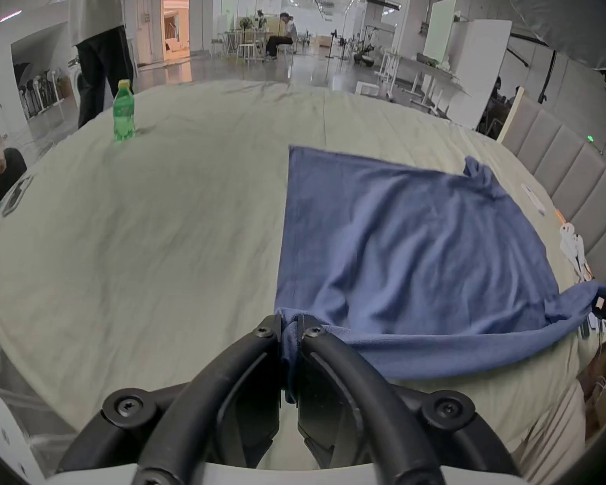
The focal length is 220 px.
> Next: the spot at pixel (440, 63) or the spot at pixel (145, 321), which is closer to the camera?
The spot at pixel (145, 321) is nearer the lens.
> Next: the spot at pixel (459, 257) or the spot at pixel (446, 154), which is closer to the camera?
The spot at pixel (459, 257) is nearer the lens.
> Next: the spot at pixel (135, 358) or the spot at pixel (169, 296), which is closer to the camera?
The spot at pixel (135, 358) is nearer the lens.
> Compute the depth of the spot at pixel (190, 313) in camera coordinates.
Estimated at 20.1 centimeters.
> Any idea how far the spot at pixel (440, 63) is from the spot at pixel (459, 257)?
About 392.6 centimeters.
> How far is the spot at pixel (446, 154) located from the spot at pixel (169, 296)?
73.0 centimeters or so.
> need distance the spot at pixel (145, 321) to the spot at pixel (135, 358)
Just about 4.2 centimeters.
